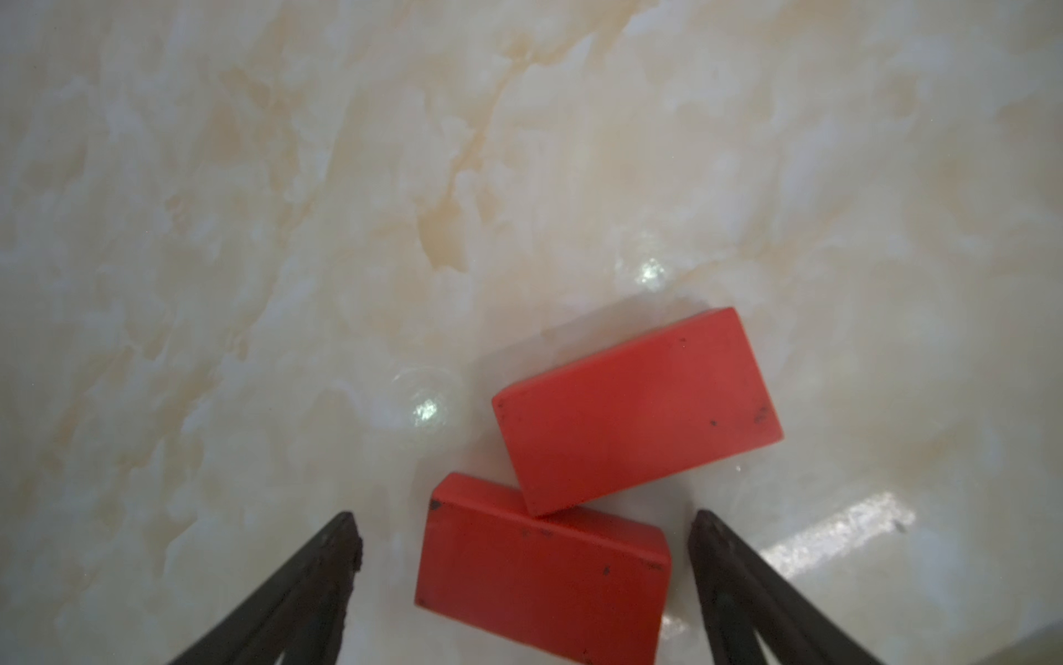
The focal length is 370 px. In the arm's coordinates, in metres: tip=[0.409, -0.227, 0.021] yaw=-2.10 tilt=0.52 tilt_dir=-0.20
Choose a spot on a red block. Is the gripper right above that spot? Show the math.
Red block: pixel (558, 583)
Going straight down, the gripper lands at: (526, 534)
Error right in the picture ≈ 0.009 m
Error up in the picture ≈ -0.007 m
Picture right, in the arm's axes = (cos(yaw), sin(yaw)) = (cos(-2.10), sin(-2.10)) = (-0.505, -0.863)
Picture up, in the arm's axes = (-sin(yaw), cos(yaw)) = (0.863, -0.505)
Move = error right * picture right + error up * picture up = 0.009 * (-0.505, -0.863) + (-0.007) * (0.863, -0.505) = (-0.011, -0.004) m
Target = tip + move = (0.409, -0.227) + (-0.011, -0.004) = (0.398, -0.231) m
Length of the move = sqrt((-0.011)^2 + (-0.004)^2) = 0.012 m
Lined up (within 0.02 m)? 0.012 < 0.02, so yes
